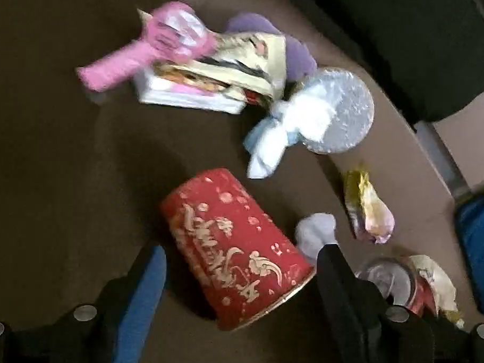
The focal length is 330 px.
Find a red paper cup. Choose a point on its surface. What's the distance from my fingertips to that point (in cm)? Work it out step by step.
Where the fingertips would meet: pixel (239, 247), depth ≈ 13.1 cm
Red paper cup: pixel (243, 260), depth ≈ 16.6 cm
Ahead = object depth - fingertip depth = 16.6 - 13.1 = 3.5 cm
Right of the fingertips ≈ 0.2 cm
Down from the fingertips ≈ 1.7 cm
Distance = √(ahead² + right² + down²) = √(3.5² + 0.2² + 1.7²) = 3.9 cm
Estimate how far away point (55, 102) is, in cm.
18.8
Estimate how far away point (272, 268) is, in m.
0.164
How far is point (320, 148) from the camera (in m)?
0.390
